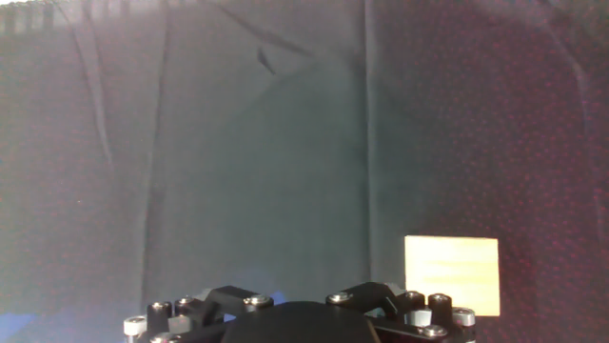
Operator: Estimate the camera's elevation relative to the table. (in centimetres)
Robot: 40.8 centimetres
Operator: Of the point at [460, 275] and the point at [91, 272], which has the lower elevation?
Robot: the point at [91, 272]
